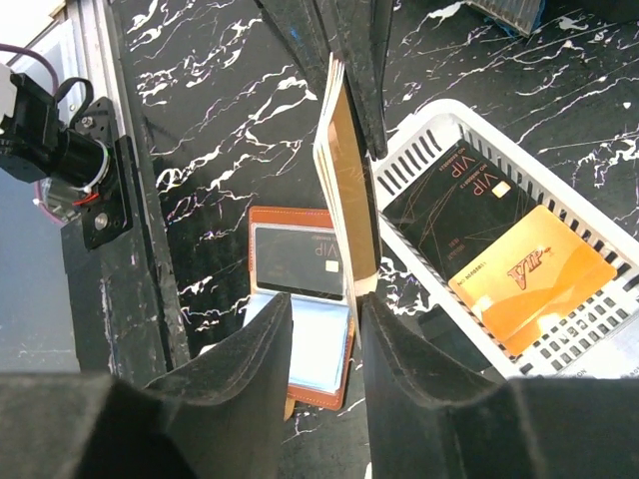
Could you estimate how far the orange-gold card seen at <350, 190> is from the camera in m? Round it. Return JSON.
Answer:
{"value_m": 0.13}
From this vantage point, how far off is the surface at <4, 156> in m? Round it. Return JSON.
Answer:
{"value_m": 0.42}
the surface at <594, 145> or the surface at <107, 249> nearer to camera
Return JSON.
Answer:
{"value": "surface at <594, 145>"}
